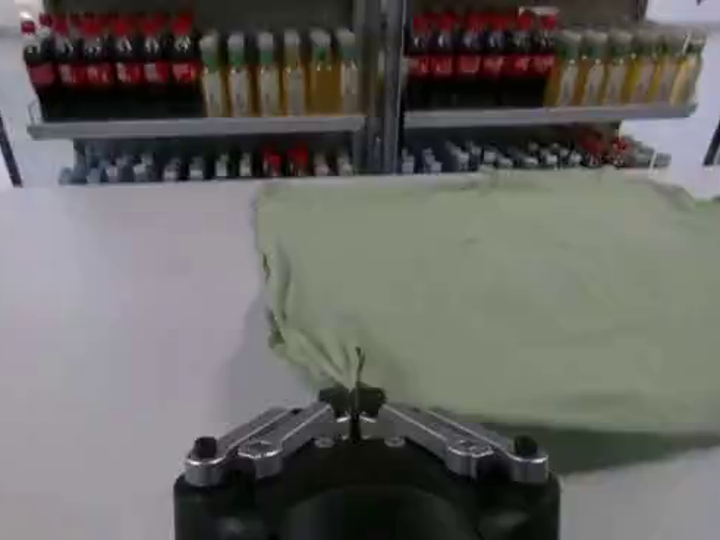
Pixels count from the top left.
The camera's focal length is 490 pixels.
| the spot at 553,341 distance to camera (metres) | 0.37 |
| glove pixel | not in this picture |
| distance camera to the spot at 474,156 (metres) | 1.49 |
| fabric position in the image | 511,278 |
